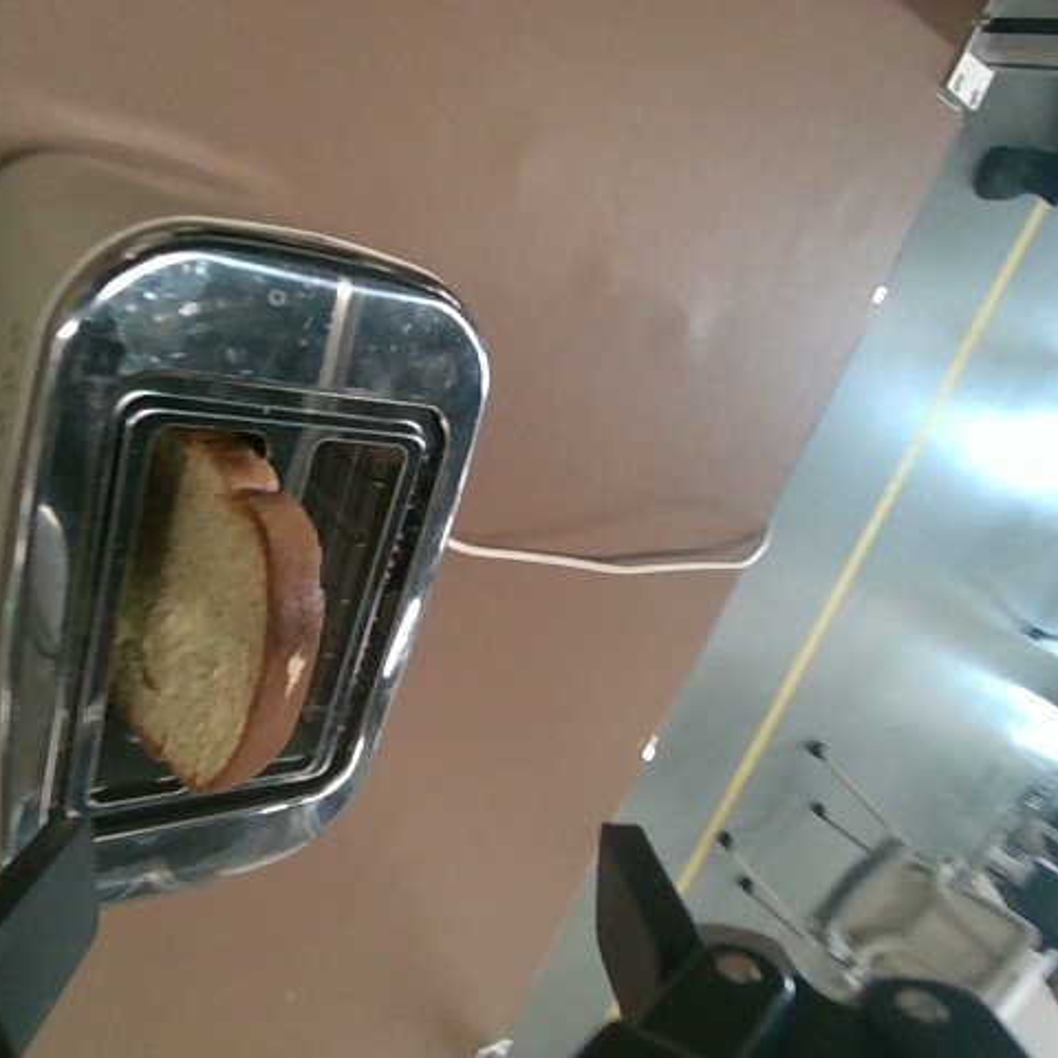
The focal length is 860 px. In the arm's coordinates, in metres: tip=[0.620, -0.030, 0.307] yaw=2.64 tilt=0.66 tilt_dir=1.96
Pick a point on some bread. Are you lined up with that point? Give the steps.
Bread: at (223, 600)
Spot straight below the gripper: (132, 528)
Offset right in the image ≈ 0.013 m
Offset up in the image ≈ -0.007 m
Image right, in the arm's axes = (cos(yaw), sin(yaw)) = (cos(2.64), sin(2.64)) = (-0.877, 0.481)
Image up, in the arm's axes = (-sin(yaw), cos(yaw)) = (-0.481, -0.877)
Move = offset right · image right + offset up · image up = 0.013 · (-0.877, 0.481) + (-0.007) · (-0.481, -0.877) = (-0.008, 0.012) m
Goal = tip + move = (0.620, -0.030) + (-0.008, 0.012) = (0.612, -0.018) m
Length of the move = √((-0.008)² + 0.012²) = 0.014 m
Lined up (within 0.02 m)? 0.014 < 0.02, so yes
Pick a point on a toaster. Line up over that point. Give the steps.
Toaster: at (126, 307)
Spot straight below the gripper: (132, 528)
Offset right in the image ≈ 0.005 m
Offset up in the image ≈ 0.076 m
Image right, in the arm's axes = (cos(yaw), sin(yaw)) = (cos(2.64), sin(2.64)) = (-0.877, 0.481)
Image up, in the arm's axes = (-sin(yaw), cos(yaw)) = (-0.481, -0.877)
Move = offset right · image right + offset up · image up = 0.005 · (-0.877, 0.481) + 0.076 · (-0.481, -0.877) = (-0.041, -0.064) m
Goal = tip + move = (0.620, -0.030) + (-0.041, -0.064) = (0.579, -0.094) m
Length of the move = √((-0.041)² + (-0.064)²) = 0.076 m
Lined up before moving (within 0.02 m)? 0.076 ≥ 0.02, so no
